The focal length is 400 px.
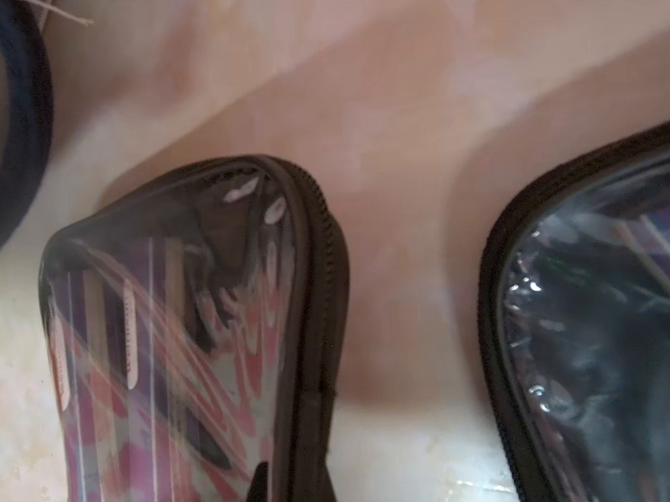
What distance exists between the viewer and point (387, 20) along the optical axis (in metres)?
0.127

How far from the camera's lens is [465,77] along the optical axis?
12.0cm

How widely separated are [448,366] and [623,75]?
8.3 centimetres

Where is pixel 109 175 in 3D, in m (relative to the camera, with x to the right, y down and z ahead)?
(-0.103, -0.032, 0.169)

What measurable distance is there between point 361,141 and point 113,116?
116mm

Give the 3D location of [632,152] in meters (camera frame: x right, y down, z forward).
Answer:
(0.057, -0.018, 0.088)

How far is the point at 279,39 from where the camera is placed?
0.459 ft

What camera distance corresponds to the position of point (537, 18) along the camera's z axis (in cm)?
11.4

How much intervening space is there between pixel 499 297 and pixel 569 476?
0.040 meters

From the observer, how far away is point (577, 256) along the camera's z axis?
93 millimetres

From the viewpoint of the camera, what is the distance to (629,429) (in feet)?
0.298

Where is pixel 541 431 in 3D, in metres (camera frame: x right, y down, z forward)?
(0.047, 0.040, 0.101)

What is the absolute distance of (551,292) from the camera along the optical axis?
9.7cm

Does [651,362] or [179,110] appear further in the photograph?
[179,110]

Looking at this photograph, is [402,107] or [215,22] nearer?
[402,107]

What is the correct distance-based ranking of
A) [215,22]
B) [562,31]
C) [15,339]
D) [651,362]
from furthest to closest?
[15,339], [215,22], [562,31], [651,362]

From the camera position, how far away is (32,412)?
20.3 centimetres

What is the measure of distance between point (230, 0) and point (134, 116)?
0.199ft

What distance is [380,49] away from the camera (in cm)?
12.8

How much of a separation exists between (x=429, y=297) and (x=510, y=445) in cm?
4.1

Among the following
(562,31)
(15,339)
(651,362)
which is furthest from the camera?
(15,339)

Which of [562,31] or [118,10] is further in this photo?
[118,10]

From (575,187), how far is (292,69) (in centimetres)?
9.2
